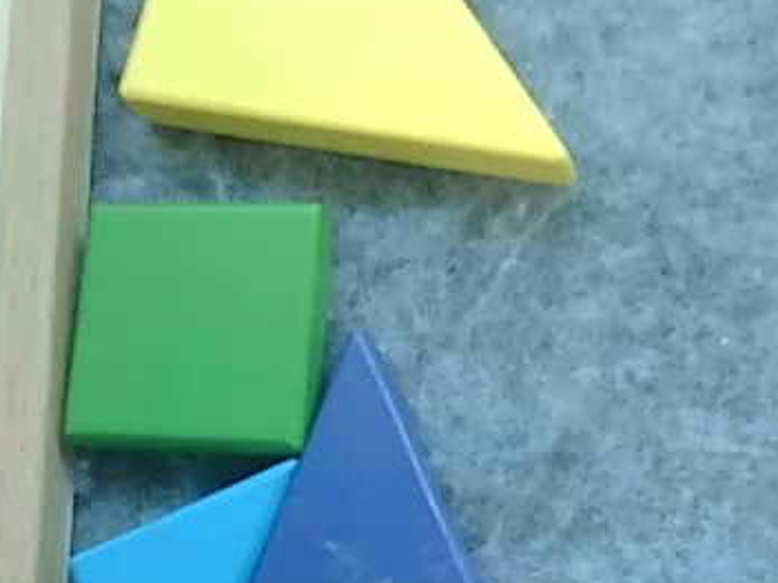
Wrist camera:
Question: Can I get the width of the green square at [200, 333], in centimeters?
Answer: ~3.5 centimetres

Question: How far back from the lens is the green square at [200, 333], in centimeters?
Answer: ~13.7 centimetres

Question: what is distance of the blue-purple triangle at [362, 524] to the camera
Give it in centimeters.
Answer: ~12.9 centimetres

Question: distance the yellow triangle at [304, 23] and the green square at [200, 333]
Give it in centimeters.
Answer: ~4.6 centimetres

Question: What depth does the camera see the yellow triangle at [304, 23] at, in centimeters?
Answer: ~14.1 centimetres

